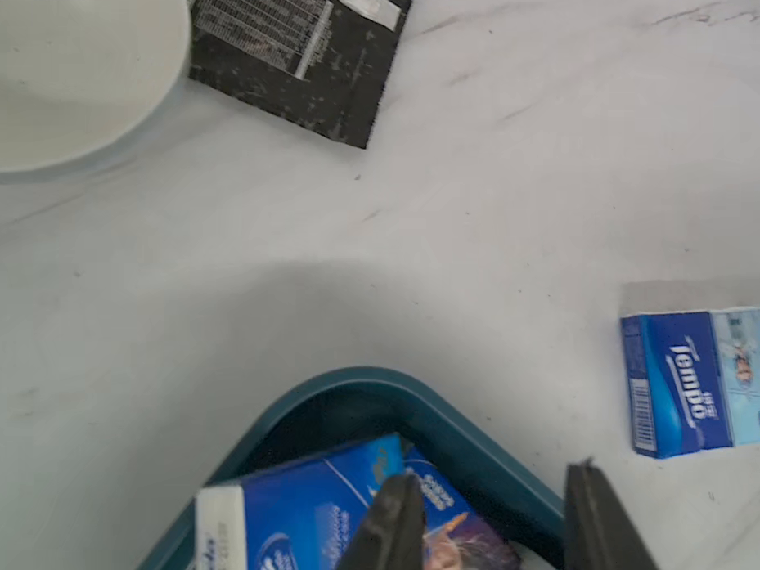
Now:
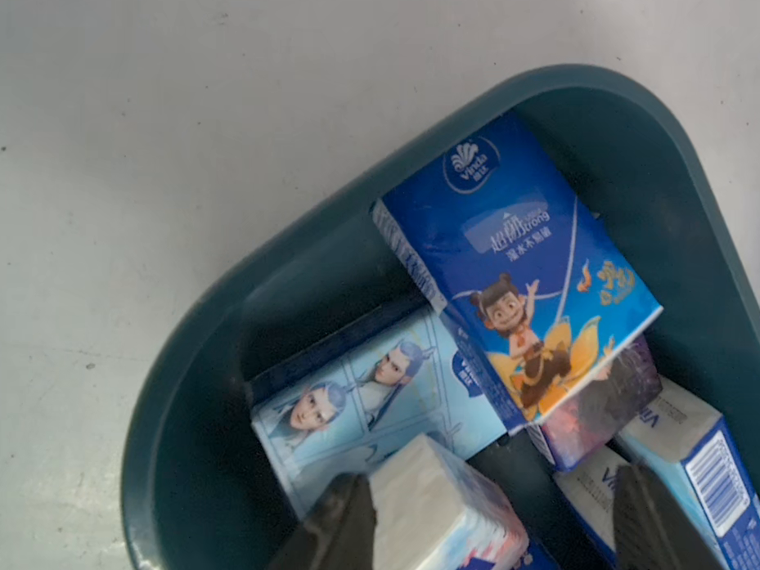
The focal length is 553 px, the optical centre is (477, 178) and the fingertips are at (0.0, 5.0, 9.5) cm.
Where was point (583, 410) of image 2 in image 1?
out of view
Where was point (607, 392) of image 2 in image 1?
out of view
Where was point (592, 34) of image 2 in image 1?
[385, 296]
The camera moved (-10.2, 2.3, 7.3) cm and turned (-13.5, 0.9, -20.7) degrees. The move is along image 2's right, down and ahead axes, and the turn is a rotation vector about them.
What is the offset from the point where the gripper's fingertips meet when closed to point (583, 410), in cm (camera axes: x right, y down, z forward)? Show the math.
Match in image 1: out of view, so can't triangulate
Depth ≈ 19.7 cm
Right of the camera ≈ 3.7 cm
Down from the camera ≈ 7.7 cm
From the fingertips = (right, down, depth) − fingertips = (3.7, 7.7, 19.7) − (0.0, 5.0, 9.5) = (3.7, 2.7, 10.2) cm
Is that point where the fingertips would close? no
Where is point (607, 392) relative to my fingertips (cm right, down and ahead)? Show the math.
Match in image 1: out of view, so can't triangulate
Depth ≈ 20.1 cm
Right of the camera ≈ 4.7 cm
Down from the camera ≈ 7.3 cm
From the fingertips = (right, down, depth) − fingertips = (4.7, 7.3, 20.1) − (0.0, 5.0, 9.5) = (4.7, 2.3, 10.6) cm
Is that point where the fingertips would close? no
